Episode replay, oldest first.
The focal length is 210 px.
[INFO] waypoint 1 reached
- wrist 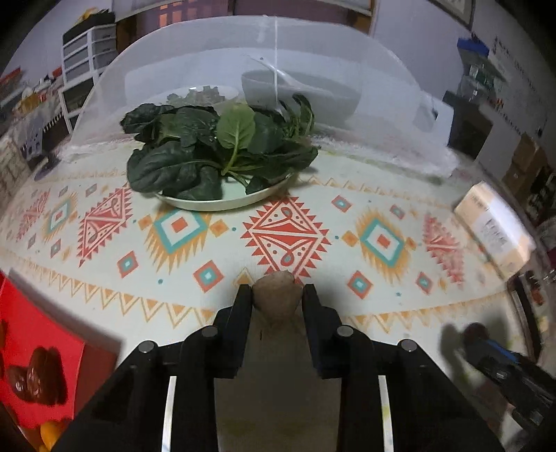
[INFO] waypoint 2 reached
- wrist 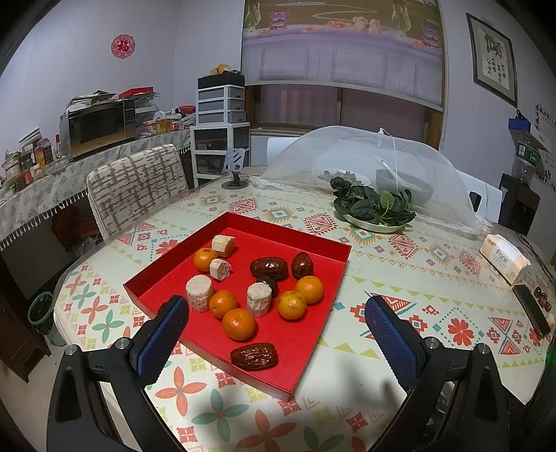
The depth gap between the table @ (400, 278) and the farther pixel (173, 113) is 1.083 m.
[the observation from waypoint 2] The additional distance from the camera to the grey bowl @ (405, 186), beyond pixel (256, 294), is 0.231 m.
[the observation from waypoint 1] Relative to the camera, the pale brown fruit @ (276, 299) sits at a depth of 0.108 m.
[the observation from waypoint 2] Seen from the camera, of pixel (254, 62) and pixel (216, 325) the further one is pixel (254, 62).
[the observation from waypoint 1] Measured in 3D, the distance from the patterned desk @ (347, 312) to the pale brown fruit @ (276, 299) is 0.060 m.
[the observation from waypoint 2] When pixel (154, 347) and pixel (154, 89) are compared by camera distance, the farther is pixel (154, 89).
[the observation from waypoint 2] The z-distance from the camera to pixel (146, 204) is 0.623 m.
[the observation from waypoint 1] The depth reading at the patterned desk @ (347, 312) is 0.137 m.
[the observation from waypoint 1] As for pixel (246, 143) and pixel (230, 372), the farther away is pixel (246, 143).
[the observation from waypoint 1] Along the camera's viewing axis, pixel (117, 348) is 0.098 m out.
